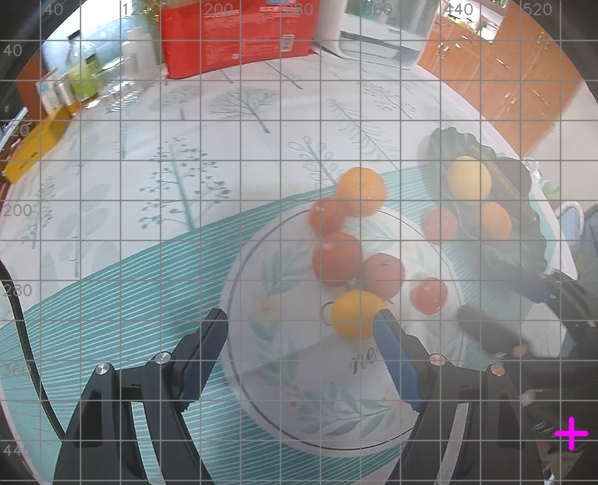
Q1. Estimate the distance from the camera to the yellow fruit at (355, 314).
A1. 129 mm

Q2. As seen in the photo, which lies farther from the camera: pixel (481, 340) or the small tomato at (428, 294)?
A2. the small tomato at (428, 294)

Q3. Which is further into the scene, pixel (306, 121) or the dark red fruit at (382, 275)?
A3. pixel (306, 121)

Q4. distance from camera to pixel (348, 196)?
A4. 165 mm

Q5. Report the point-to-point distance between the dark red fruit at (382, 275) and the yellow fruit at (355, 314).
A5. 32 mm

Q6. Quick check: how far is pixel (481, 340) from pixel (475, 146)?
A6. 286 mm

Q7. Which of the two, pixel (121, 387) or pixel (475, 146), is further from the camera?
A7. pixel (475, 146)

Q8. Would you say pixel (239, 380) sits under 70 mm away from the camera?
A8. no

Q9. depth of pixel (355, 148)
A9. 224 mm

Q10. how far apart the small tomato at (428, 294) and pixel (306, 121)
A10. 221 mm

